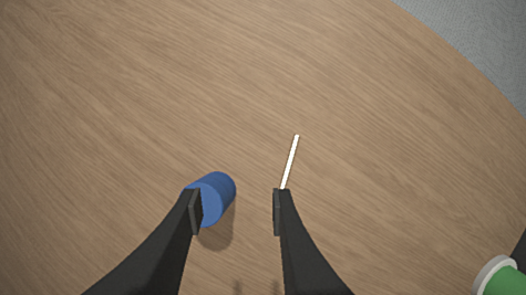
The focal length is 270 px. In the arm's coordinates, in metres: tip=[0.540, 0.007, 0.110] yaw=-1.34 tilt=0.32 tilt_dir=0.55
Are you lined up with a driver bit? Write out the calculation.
Driver bit: pixel (289, 161)
Going straight down, the gripper lands at: (265, 159)
Error right in the picture ≈ 0.026 m
Error up in the picture ≈ -0.002 m
Picture right, in the arm's axes = (cos(yaw), sin(yaw)) = (cos(-1.34), sin(-1.34)) = (0.229, -0.973)
Picture up, in the arm's axes = (-sin(yaw), cos(yaw)) = (0.973, 0.229)
Move = error right * picture right + error up * picture up = 0.026 * (0.229, -0.973) + (-0.002) * (0.973, 0.229) = (0.004, -0.026) m
New position = tip + move = (0.540, 0.007) + (0.004, -0.026) = (0.544, -0.019) m
Distance to move = sqrt(0.004^2 + (-0.026)^2) = 0.026 m
Lined up (within 0.02 m)? 0.026 >= 0.02, so no
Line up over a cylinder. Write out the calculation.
Cylinder: pixel (214, 196)
Going straight down, the gripper lands at: (265, 159)
Error right in the picture ≈ -0.040 m
Error up in the picture ≈ -0.026 m
Picture right, in the arm's axes = (cos(yaw), sin(yaw)) = (cos(-1.34), sin(-1.34)) = (0.229, -0.973)
Picture up, in the arm's axes = (-sin(yaw), cos(yaw)) = (0.973, 0.229)
Move = error right * picture right + error up * picture up = -0.040 * (0.229, -0.973) + (-0.026) * (0.973, 0.229) = (-0.034, 0.033) m
New position = tip + move = (0.540, 0.007) + (-0.034, 0.033) = (0.506, 0.040) m
Distance to move = sqrt((-0.034)^2 + 0.033^2) = 0.047 m
Lined up before moving (within 0.02 m)? 0.047 >= 0.02, so no
